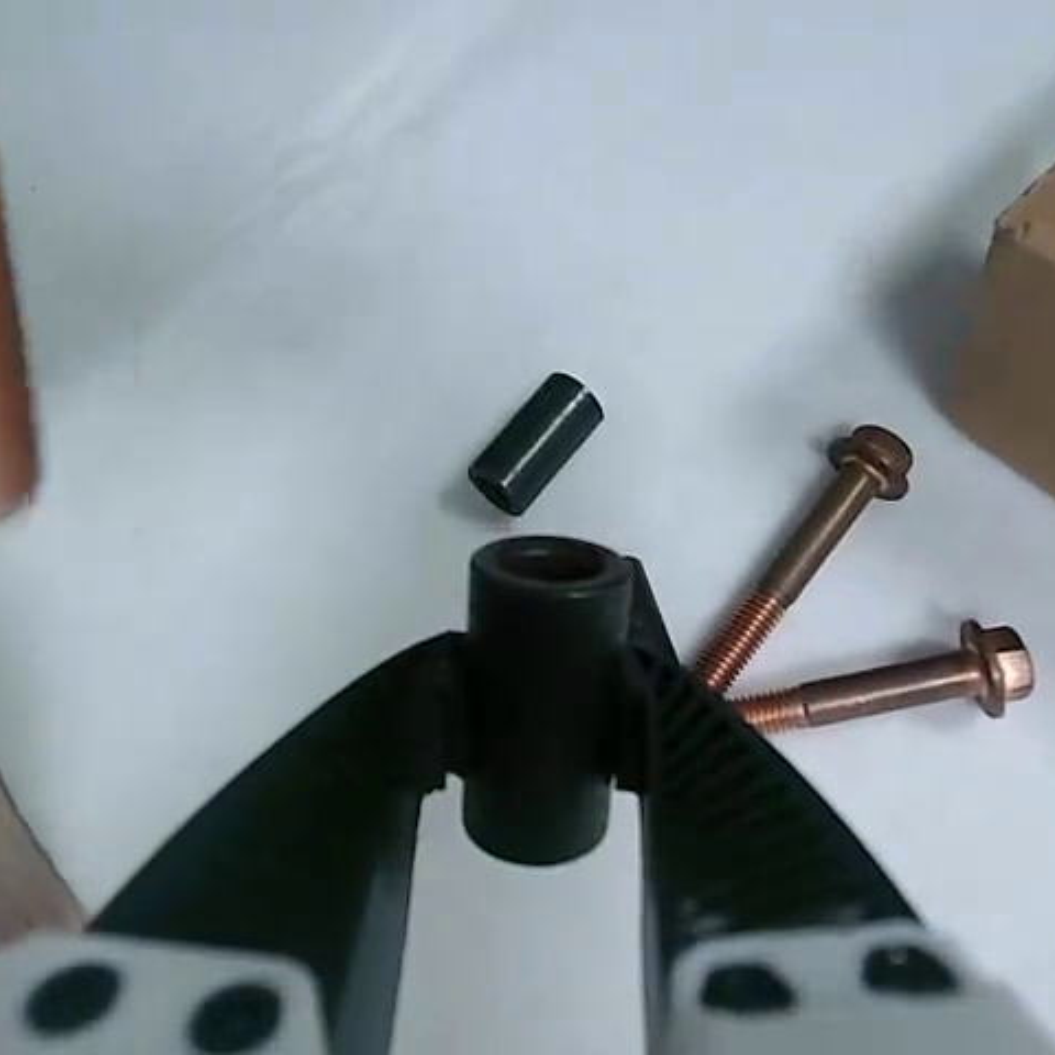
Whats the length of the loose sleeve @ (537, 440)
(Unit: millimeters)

38 mm.

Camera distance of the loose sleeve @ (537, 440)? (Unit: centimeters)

24.0 cm.

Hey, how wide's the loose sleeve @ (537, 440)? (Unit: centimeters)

1.7 cm.

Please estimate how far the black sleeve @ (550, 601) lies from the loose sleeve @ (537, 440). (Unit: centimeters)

12.5 cm.

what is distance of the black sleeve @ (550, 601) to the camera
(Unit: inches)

4.7 in.

